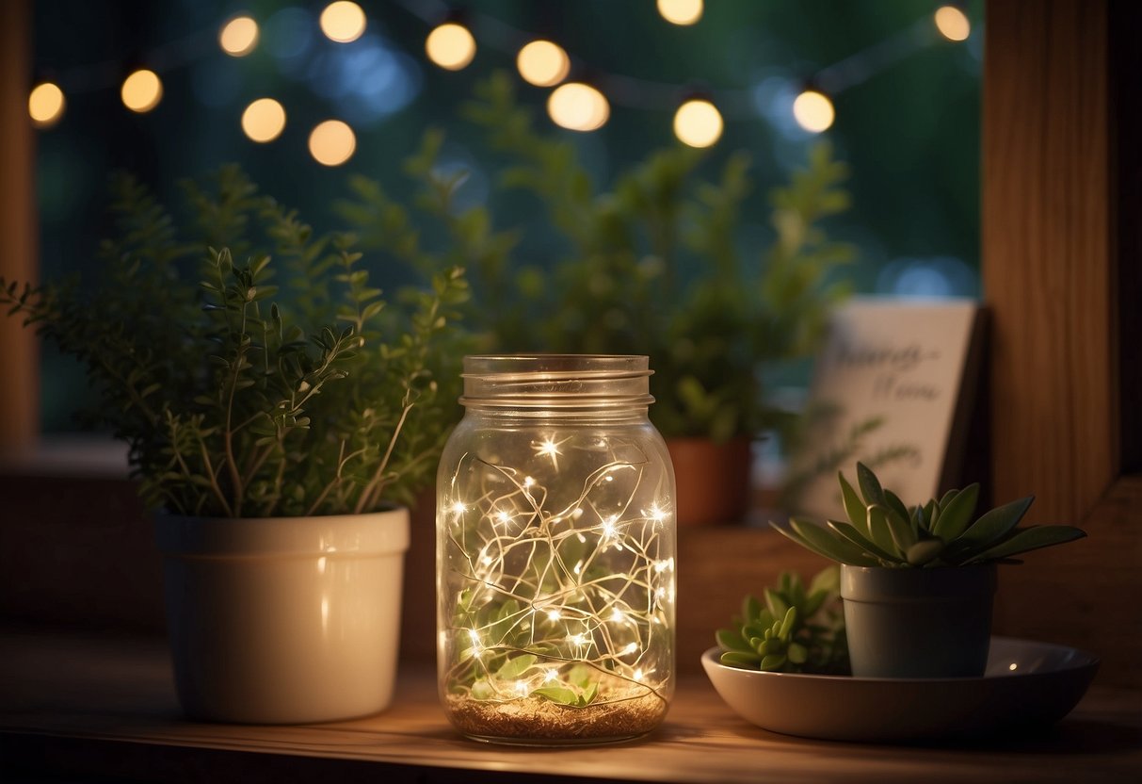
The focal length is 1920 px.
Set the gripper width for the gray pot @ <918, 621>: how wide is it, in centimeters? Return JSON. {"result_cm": 6.4}
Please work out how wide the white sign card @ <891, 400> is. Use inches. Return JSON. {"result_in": 3.6}
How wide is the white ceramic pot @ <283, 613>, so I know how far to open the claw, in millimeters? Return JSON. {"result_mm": 109}
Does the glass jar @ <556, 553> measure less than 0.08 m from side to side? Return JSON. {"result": false}
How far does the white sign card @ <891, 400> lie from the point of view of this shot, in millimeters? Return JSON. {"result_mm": 1033}
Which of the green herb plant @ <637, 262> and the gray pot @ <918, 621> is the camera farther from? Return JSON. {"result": "green herb plant"}
